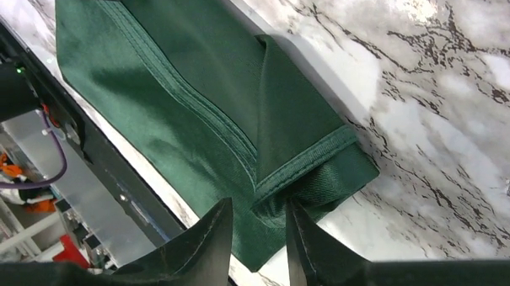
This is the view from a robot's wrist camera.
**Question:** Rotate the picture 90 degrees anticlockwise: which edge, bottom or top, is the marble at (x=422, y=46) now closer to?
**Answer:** Top

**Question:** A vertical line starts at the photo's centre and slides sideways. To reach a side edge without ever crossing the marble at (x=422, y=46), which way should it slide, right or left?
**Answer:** Left

